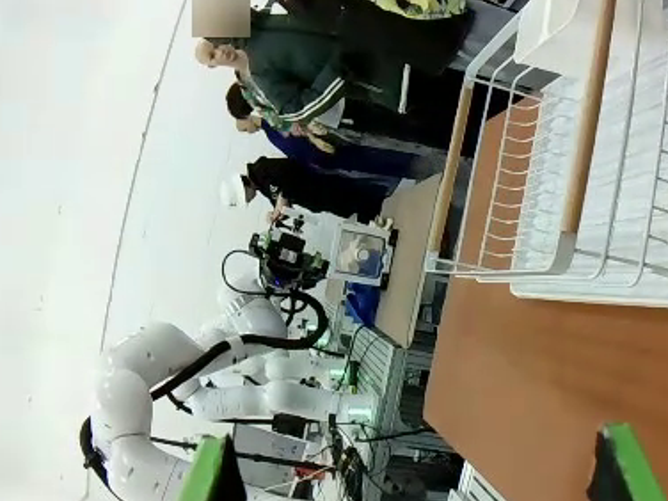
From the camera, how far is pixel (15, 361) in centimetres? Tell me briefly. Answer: About 476 centimeters.
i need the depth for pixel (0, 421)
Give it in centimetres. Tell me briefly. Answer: Close to 471 centimeters.
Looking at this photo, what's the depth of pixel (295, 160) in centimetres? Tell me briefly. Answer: I'd estimate 453 centimeters.
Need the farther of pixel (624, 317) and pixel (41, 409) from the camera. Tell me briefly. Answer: The farther one is pixel (41, 409).
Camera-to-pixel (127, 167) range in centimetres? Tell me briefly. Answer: I'd say 495 centimeters.
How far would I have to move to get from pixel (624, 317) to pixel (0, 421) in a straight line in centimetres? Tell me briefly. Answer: Roughly 531 centimeters in a straight line.
